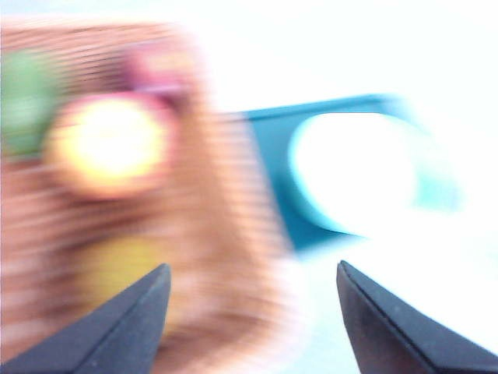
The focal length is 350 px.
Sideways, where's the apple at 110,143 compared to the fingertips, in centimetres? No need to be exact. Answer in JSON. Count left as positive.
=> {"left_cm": 9}
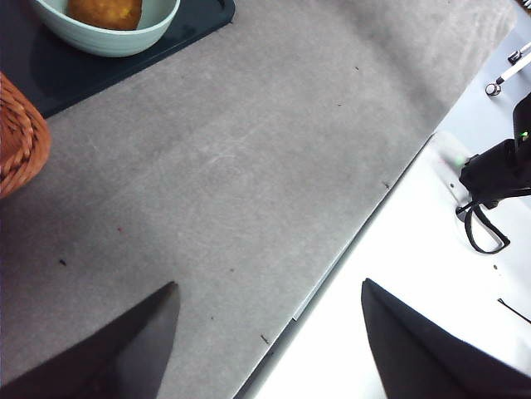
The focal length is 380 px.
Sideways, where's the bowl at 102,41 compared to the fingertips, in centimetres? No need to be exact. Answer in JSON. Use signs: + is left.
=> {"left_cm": 13}
